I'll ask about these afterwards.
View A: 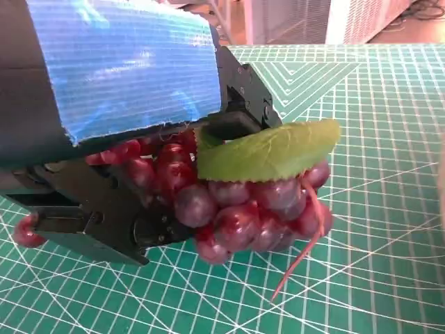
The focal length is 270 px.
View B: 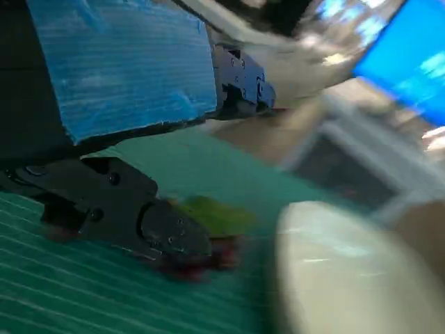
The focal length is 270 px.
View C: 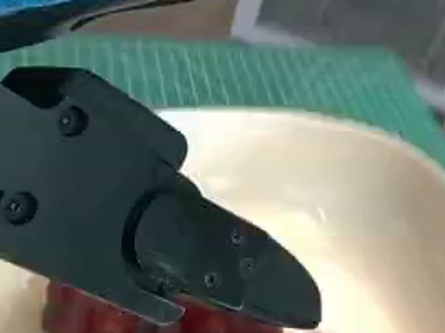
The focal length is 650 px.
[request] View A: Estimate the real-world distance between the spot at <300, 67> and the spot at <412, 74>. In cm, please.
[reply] 9.6
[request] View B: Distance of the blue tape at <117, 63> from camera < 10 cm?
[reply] Yes
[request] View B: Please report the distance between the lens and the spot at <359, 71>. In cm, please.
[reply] 119.9
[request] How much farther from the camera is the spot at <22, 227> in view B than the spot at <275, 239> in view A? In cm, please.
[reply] 9.8
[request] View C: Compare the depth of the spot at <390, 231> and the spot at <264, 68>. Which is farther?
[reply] spot at <264, 68>
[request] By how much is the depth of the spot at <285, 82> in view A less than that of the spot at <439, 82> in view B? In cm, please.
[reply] 84.8
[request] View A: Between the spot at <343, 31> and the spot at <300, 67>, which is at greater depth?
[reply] spot at <343, 31>
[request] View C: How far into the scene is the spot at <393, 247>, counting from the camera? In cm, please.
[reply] 32.5
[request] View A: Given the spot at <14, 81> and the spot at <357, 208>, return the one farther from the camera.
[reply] spot at <357, 208>
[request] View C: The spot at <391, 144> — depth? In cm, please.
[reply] 32.5
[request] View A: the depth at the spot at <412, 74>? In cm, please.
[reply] 23.2
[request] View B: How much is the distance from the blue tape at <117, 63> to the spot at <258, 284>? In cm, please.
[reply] 30.1
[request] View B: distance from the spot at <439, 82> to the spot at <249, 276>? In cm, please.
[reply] 126.0
